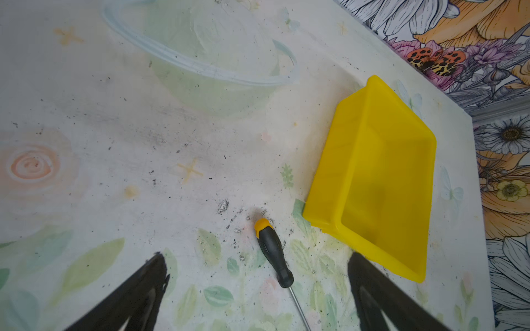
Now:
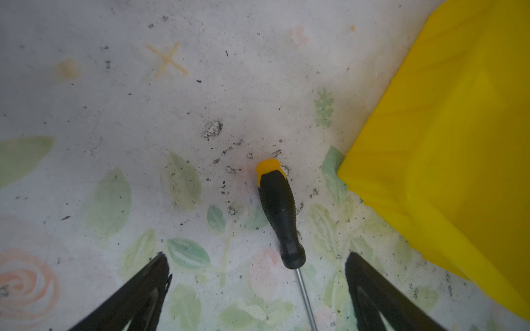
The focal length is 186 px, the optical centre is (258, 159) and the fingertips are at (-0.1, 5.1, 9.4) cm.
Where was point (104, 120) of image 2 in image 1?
[155, 218]
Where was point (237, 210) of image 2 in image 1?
[245, 256]
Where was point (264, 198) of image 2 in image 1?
[262, 245]
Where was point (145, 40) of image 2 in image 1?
[175, 161]
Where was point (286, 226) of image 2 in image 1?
[278, 260]
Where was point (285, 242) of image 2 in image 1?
[279, 270]
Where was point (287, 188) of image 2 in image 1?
[275, 235]
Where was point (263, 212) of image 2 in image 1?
[262, 253]
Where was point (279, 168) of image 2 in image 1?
[268, 223]
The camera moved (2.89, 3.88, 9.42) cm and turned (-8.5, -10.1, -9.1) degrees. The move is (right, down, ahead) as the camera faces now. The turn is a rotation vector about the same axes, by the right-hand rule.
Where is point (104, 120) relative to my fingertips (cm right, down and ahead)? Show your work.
Same point in image 1: (155, 218)
Lens distortion: small
Corrected for the turn = (155, 218) rotated by (8.5, 10.1, 9.1) degrees = (192, 173)
Parallax in x = 192 - 104 = 88 px
Pixels from centre = 192 - 258 = -66 px
Depth = (focal length · move right - pixels from centre · move ahead) / parallax = (186 · 2.89 - (-66) · 9.42) / 88 = (537.54 - (-621.72)) / 88 = 1159.26 / 88 = 13.2 cm
Right of the camera ≈ -10.9 cm
Down from the camera ≈ -2.6 cm
From the fingertips = (right, down, depth) - fingertips = (-10.9, -2.6, 13.2) - (-0.1, 5.1, 9.4) = (-10.8, -7.7, 3.8) cm
If I closed now, would that point be between the fingertips? no
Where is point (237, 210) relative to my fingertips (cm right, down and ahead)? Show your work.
Same point in image 1: (245, 256)
Lens distortion: small, but non-square pixels can throw off triangulation
Estimated depth ≈ 15.6 cm
Right of the camera ≈ -1.8 cm
Down from the camera ≈ 4.0 cm
From the fingertips = (right, down, depth) - fingertips = (-1.8, 4.0, 15.6) - (-0.1, 5.1, 9.4) = (-1.7, -1.1, 6.2) cm
If I closed now, would that point be between the fingertips? no
